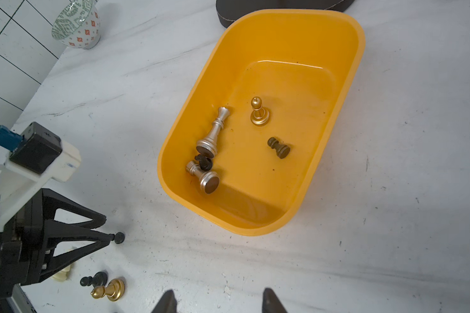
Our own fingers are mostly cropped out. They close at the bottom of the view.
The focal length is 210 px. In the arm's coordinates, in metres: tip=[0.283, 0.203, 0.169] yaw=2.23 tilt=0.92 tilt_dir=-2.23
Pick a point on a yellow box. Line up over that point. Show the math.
Yellow box: at (285, 56)
Spot straight below the gripper: (262, 290)
Gap right in the image ~ 0.056 m
Gap up in the image ~ 0.272 m
Image right, in the arm's axes = (cos(yaw), sin(yaw)) = (cos(2.23), sin(2.23)) = (-0.612, 0.790)
Image up, in the arm's axes = (-sin(yaw), cos(yaw)) = (-0.790, -0.612)
Move = gap right * image right + gap up * image up = 0.056 * (-0.612, 0.790) + 0.272 * (-0.790, -0.612) = (-0.249, -0.122) m
Target = tip + move = (0.283, 0.203) + (-0.249, -0.122) = (0.034, 0.081) m
Distance to move = sqrt((-0.249)**2 + (-0.122)**2) = 0.277 m
Lined up before the move (within 0.02 m)? 0.277 >= 0.02, so no
